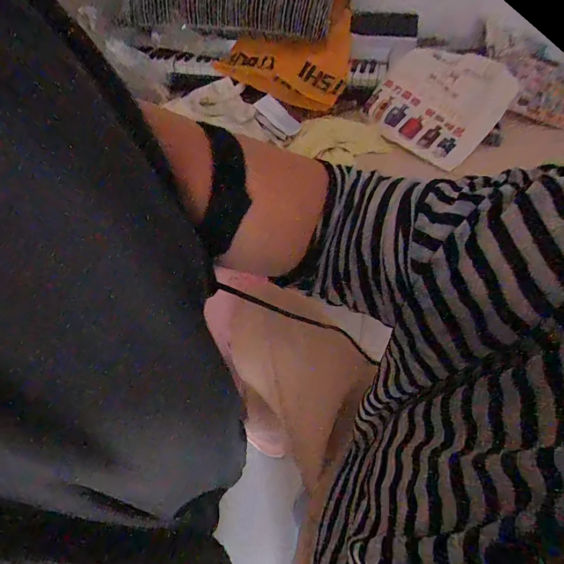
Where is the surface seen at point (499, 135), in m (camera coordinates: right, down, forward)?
(0.560, -0.376, 0.953)

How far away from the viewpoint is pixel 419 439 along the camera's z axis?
0.794 feet

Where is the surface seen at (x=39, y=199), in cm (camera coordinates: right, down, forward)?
(-13.7, -4.7, 20.9)

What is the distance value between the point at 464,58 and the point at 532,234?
1.10 m

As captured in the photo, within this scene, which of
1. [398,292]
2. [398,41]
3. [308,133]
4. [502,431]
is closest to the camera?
[502,431]

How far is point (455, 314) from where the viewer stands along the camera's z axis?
21.3 cm

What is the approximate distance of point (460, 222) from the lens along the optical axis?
0.676 feet

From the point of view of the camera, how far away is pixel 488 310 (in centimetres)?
20.2

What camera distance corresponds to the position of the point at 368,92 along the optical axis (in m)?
1.01

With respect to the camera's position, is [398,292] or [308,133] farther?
[308,133]

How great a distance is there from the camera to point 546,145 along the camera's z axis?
3.335 ft

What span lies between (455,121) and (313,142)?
366 millimetres

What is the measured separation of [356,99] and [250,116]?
0.977ft

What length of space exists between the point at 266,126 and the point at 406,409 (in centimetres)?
90.3

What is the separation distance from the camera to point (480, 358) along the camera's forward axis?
0.681ft

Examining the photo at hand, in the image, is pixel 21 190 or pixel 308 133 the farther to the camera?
pixel 308 133

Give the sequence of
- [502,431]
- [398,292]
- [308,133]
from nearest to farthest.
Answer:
[502,431]
[398,292]
[308,133]

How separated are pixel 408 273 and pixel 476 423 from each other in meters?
0.09

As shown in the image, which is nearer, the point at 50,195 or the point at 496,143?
the point at 50,195

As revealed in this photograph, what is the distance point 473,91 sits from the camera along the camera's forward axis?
1014 millimetres

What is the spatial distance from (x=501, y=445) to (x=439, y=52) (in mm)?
1215

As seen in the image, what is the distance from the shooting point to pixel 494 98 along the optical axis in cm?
100.0

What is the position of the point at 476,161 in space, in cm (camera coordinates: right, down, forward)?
(50.6, -31.5, 96.5)
